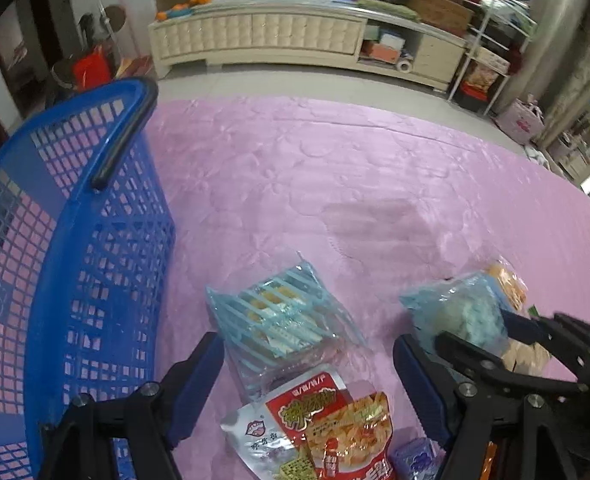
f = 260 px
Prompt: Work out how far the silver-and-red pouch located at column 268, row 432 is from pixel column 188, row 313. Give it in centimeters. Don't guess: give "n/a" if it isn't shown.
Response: 10.4

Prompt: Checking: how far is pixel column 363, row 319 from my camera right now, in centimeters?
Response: 18.7

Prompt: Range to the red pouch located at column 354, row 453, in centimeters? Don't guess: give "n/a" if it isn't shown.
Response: 12.3

